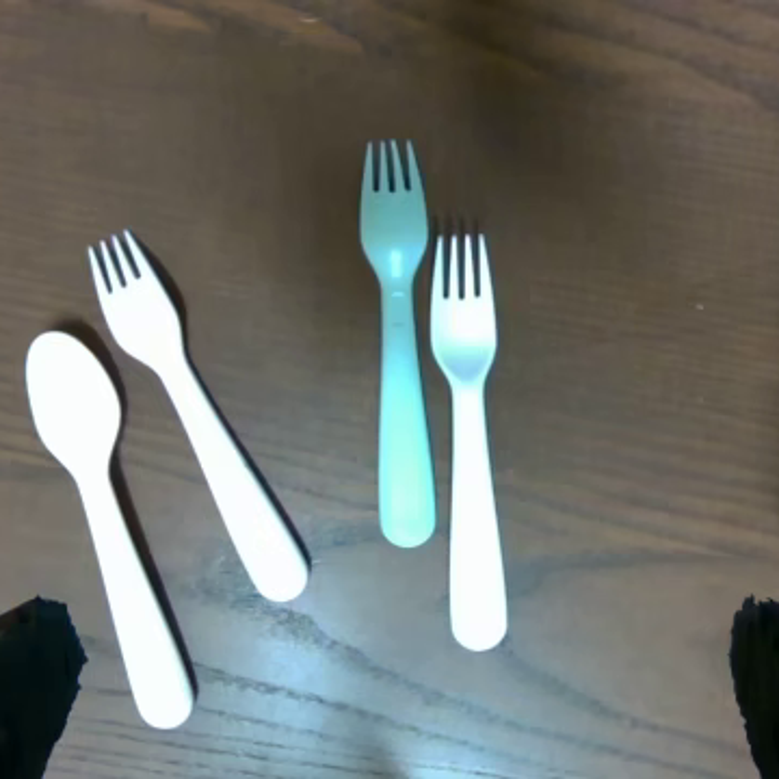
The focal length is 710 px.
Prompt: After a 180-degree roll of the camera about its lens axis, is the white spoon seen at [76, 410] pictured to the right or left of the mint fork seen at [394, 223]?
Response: right

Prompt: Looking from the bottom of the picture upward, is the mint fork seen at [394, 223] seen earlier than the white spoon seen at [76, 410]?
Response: no

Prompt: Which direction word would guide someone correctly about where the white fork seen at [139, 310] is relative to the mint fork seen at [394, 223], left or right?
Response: left

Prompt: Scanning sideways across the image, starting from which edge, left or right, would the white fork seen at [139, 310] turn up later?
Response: right

